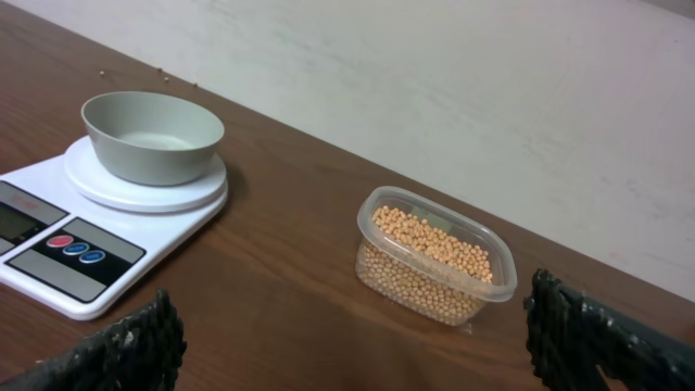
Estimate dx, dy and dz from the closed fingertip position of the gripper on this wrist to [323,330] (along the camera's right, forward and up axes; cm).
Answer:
(-1.8, 20.2, -8.1)

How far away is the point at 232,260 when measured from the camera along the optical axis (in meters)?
0.329

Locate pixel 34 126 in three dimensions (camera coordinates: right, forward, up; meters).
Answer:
(-0.350, 0.393, 0.076)

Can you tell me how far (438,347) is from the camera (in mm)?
322

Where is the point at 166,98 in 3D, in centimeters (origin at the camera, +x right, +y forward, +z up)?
(-18.7, 37.0, 10.1)

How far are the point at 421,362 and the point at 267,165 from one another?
0.320 metres

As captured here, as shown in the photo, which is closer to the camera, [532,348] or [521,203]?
[532,348]

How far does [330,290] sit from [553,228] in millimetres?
461

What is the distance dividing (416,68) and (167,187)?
40.3 cm

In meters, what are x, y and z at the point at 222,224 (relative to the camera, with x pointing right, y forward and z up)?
(-0.126, 0.364, -0.032)

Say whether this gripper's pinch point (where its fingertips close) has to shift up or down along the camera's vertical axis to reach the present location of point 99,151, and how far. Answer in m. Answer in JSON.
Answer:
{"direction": "up", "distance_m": 0.070}

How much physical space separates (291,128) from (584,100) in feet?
1.523

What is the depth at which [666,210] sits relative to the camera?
548 mm

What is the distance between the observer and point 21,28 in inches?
23.79

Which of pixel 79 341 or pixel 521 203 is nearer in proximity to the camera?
pixel 79 341

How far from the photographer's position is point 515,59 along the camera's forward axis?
0.511 m

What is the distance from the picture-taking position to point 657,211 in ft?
1.811

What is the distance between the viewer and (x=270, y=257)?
346 millimetres

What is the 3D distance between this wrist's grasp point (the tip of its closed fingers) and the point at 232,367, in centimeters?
19.1

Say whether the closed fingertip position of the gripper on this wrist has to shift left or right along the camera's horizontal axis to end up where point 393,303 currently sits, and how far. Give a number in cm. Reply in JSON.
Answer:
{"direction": "right", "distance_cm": 4.9}

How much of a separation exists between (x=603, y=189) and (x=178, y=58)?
75.9cm

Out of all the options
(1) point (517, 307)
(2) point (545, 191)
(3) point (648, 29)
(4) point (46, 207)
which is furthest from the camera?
(2) point (545, 191)

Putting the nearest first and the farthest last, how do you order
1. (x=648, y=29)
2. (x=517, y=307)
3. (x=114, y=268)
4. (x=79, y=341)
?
1. (x=79, y=341)
2. (x=114, y=268)
3. (x=517, y=307)
4. (x=648, y=29)

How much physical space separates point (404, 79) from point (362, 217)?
0.316 m

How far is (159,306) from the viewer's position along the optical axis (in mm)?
90

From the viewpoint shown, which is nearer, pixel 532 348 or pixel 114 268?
pixel 532 348

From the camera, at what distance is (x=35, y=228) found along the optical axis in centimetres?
26.2
